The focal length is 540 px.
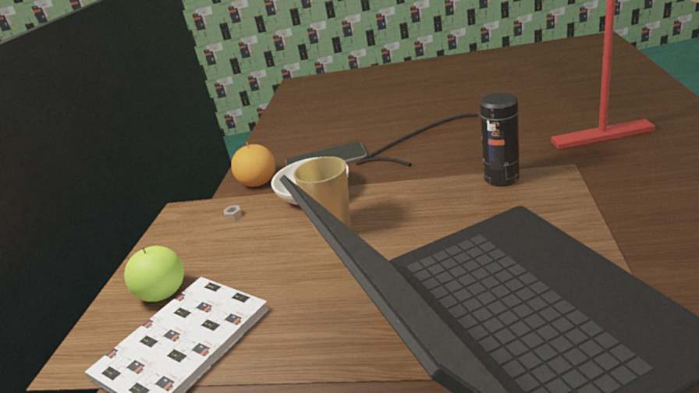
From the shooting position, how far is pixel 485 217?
0.757 metres

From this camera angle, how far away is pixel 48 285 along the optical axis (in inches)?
33.84

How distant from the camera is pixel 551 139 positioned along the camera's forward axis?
0.907 meters

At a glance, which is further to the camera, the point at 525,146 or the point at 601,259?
the point at 525,146

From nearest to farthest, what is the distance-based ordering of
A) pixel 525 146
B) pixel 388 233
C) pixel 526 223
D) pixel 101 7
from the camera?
pixel 526 223, pixel 388 233, pixel 525 146, pixel 101 7

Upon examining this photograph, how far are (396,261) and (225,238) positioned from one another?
291mm

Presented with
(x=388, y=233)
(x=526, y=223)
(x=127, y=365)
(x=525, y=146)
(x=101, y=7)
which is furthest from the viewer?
(x=101, y=7)

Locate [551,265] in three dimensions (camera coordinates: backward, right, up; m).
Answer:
(-0.630, 0.236, -0.081)

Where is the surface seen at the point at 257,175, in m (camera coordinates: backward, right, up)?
(-0.929, -0.158, 0.037)

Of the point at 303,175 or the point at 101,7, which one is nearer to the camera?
the point at 303,175

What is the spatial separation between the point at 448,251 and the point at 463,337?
0.483 ft

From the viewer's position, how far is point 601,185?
0.777m

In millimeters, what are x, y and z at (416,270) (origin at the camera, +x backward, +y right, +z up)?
(-663, 83, -92)

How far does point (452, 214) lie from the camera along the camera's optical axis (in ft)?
2.553

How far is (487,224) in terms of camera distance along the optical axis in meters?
0.721

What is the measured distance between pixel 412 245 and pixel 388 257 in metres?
0.039

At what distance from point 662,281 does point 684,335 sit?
0.317 ft

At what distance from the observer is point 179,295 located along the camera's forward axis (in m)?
0.704

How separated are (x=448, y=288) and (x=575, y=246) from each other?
0.167 metres

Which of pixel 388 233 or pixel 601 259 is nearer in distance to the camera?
pixel 601 259

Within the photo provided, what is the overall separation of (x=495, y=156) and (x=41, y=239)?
71.8 centimetres

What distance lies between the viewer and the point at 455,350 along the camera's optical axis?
1.474 feet

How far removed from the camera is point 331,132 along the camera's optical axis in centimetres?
111.7
